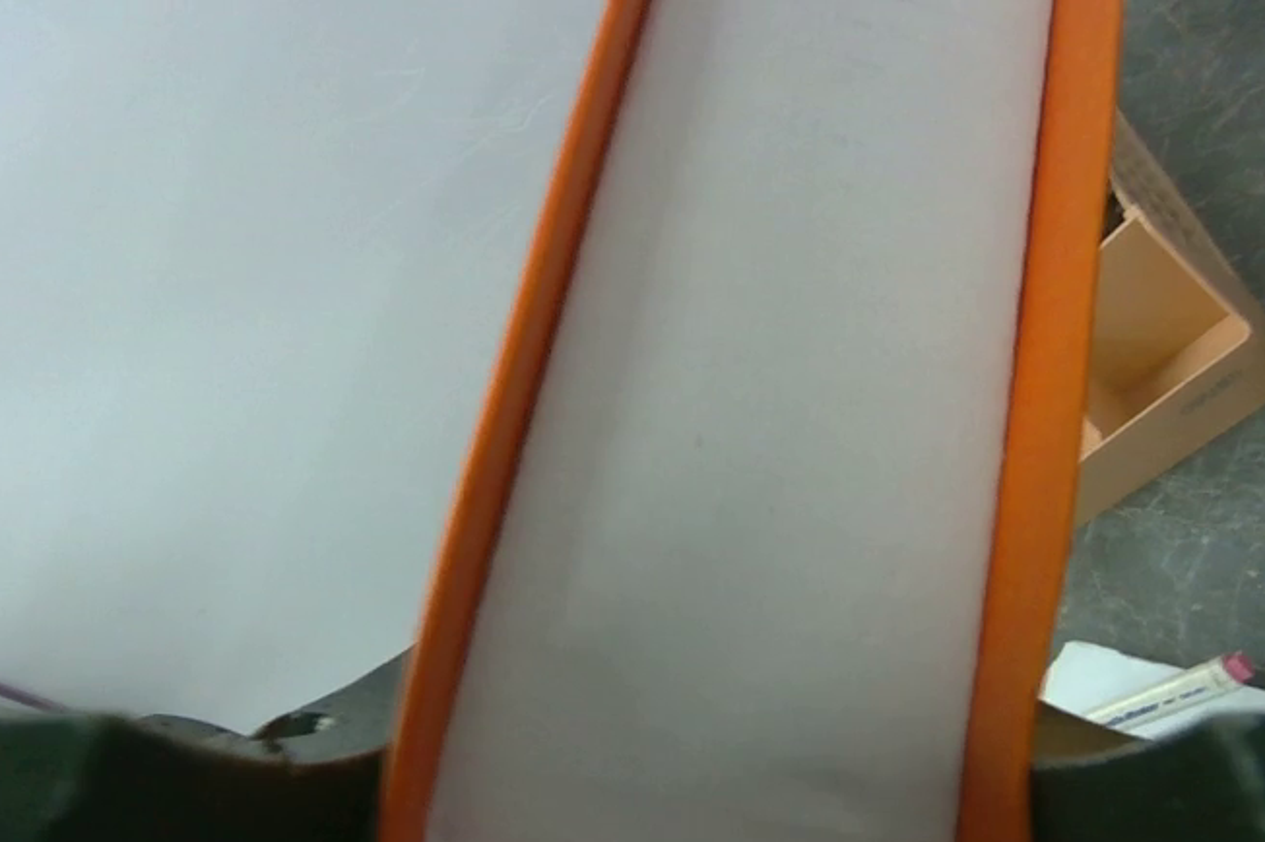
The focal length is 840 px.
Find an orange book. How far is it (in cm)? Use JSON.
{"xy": [716, 736], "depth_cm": 7.3}
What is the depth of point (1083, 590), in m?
0.448
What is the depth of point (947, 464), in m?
0.079
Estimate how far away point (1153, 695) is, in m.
0.366
